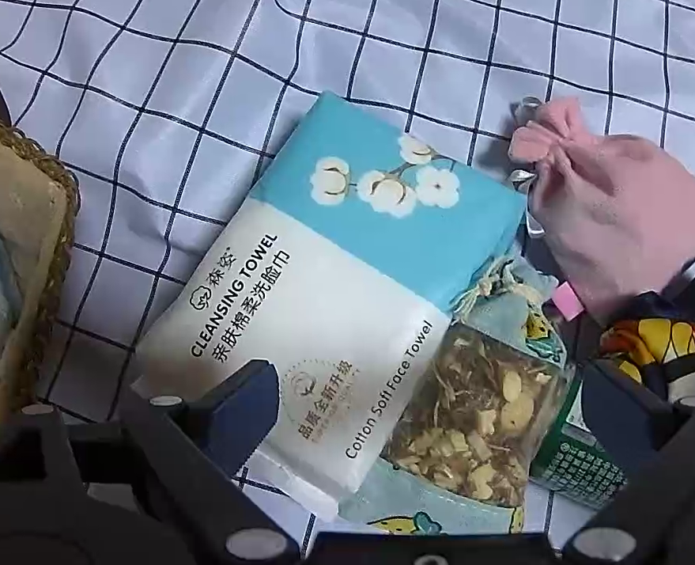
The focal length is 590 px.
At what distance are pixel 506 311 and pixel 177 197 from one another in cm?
16.1

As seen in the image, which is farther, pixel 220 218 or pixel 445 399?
pixel 220 218

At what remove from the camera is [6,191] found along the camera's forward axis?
0.212 meters

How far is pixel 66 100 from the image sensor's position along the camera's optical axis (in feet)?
0.881

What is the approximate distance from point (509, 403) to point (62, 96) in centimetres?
25.7

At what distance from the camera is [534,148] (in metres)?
0.262

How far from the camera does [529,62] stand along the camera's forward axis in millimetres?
292

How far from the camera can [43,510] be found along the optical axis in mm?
66

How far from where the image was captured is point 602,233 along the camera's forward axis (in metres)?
0.240

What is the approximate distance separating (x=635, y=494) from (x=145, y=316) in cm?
24.8

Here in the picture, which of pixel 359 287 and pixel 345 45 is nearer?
pixel 359 287

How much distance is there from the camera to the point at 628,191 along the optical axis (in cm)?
23.2

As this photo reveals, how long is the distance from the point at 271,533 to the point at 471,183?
0.648 ft

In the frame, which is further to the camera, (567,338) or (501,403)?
(567,338)

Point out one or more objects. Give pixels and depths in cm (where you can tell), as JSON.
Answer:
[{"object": "green packet", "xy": [575, 457], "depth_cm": 21.6}, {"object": "clear herb sachet", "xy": [480, 414]}, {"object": "beige fabric basket", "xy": [33, 192], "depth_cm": 20.6}, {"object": "cleansing towel pack", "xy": [341, 287], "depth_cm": 22.3}, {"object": "pink drawstring pouch", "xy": [618, 216], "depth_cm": 23.2}]

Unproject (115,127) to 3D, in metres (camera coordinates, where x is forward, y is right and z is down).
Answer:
(0.265, -0.114, -0.072)

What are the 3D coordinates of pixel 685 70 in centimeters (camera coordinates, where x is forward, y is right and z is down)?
(28.7, 19.4, -12.2)

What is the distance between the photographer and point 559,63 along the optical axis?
0.292 metres
